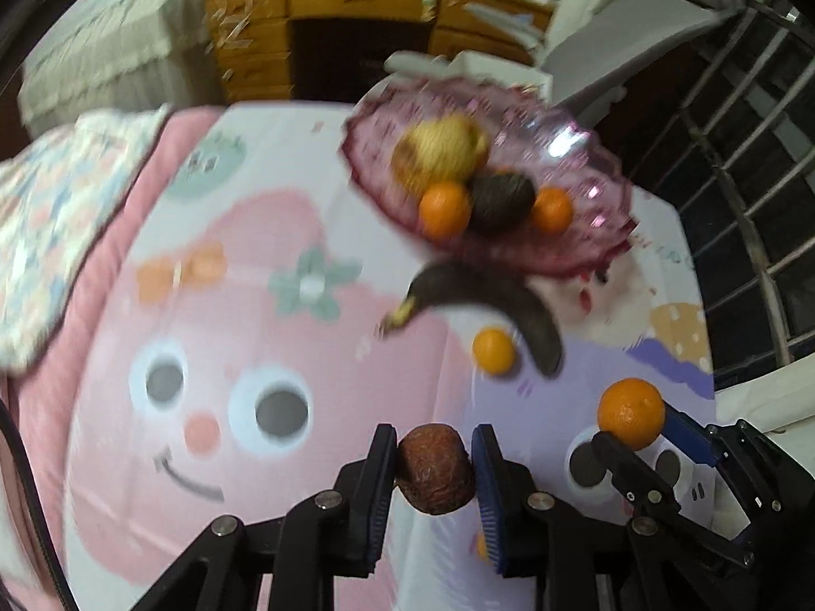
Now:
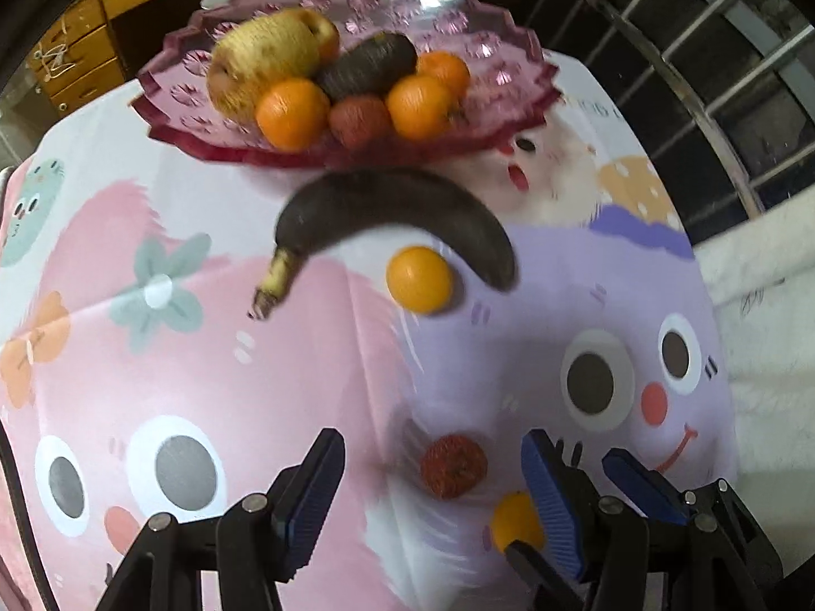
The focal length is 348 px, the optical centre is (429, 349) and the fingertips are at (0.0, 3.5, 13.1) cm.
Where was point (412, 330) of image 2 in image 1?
[477, 383]
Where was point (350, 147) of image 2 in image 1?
[476, 248]
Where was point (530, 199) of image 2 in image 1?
[589, 319]
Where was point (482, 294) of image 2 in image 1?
[531, 375]
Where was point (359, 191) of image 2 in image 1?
[474, 279]
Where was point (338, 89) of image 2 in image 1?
[479, 203]
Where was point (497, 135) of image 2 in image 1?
[574, 273]
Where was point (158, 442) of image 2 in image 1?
[268, 384]
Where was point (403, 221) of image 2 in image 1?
[497, 307]
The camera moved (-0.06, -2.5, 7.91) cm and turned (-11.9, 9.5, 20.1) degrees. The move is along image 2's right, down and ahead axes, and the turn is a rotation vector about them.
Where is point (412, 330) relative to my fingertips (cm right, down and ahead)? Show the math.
Same point in image 1: (477, 383)
Lens distortion: small
Corrected for the turn = (477, 383) rotated by (11.9, -9.5, -20.1) degrees = (416, 303)
Disparity in y = 303 - 330 = -27 px
Pixels from centre = 303 - 349 = -46 px
Depth = (focal length · move down - pixels from centre · move ahead) / disparity = (348 · (-2.5) - (-46) · 7.91) / (-27) = (-870 - (-363.86)) / (-27) = -506.14 / (-27) = 18.7 cm
Right of the camera = (x - centre x) · depth / focal length = (412 - 429) · 18.7 / 348 = -0.9 cm
Down from the camera = (y - centre y) · depth / focal length = (330 - 349) · 18.7 / 348 = -1.0 cm
From the fingertips = (right, down, depth) - fingertips = (-0.9, -1.0, 18.7) - (0.0, 3.5, 13.1) = (-0.9, -4.5, 5.6) cm
Would the fingertips close on that exact spot? no
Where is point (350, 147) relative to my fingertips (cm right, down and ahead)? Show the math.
Same point in image 1: (476, 248)
Lens distortion: too large to triangulate
Estimated depth ≈ 14.1 cm
Right of the camera ≈ -3.7 cm
Down from the camera ≈ -9.5 cm
From the fingertips = (right, down, depth) - fingertips = (-3.7, -9.5, 14.1) - (0.0, 3.5, 13.1) = (-3.7, -13.0, 1.0) cm
Would the fingertips close on that exact spot? no
